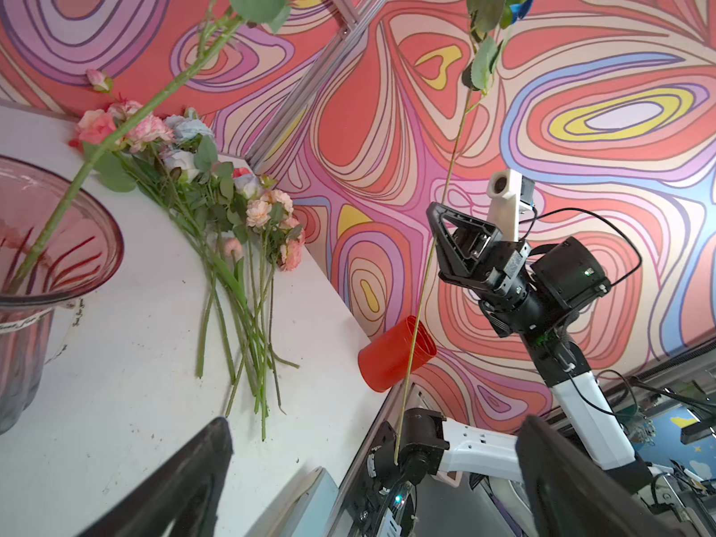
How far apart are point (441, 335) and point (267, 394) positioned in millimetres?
471

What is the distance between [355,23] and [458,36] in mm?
253

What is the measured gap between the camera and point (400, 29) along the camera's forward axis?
2.351 ft

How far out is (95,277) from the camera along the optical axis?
19.2 centimetres

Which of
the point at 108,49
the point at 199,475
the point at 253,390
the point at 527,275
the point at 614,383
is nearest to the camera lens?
the point at 199,475

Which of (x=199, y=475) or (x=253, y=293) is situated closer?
(x=199, y=475)

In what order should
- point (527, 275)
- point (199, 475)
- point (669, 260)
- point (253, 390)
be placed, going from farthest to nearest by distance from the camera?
point (669, 260) > point (253, 390) > point (527, 275) > point (199, 475)

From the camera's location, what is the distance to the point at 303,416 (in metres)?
0.506

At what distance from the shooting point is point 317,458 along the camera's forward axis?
481 millimetres

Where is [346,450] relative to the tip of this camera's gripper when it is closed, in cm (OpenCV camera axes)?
(-2.3, 24.8, 43.6)

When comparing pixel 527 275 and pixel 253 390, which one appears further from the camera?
pixel 253 390

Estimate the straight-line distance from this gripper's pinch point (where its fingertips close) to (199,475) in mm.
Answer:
48

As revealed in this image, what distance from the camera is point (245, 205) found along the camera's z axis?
662mm

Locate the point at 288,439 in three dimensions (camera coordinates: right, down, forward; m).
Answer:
(-0.104, 0.242, 0.466)

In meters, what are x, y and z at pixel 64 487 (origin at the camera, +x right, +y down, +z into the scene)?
(-0.259, 0.181, 0.284)

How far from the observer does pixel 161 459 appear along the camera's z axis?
0.343 meters

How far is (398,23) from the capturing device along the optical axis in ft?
2.353

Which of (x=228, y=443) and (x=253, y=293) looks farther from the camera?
(x=253, y=293)

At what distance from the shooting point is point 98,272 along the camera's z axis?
0.196m

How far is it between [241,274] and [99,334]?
0.226 metres

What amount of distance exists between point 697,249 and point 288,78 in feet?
3.203

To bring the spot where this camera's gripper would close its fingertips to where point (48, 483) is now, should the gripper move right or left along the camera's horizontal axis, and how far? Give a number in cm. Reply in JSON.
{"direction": "left", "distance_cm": 27.2}

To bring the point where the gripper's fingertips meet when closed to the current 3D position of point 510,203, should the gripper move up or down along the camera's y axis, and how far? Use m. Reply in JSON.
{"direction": "up", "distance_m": 0.121}

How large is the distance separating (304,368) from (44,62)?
602 mm

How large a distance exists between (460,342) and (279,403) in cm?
48.2

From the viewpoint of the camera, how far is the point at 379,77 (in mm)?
753

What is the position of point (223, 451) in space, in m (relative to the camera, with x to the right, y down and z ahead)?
(-0.041, 0.053, 0.096)
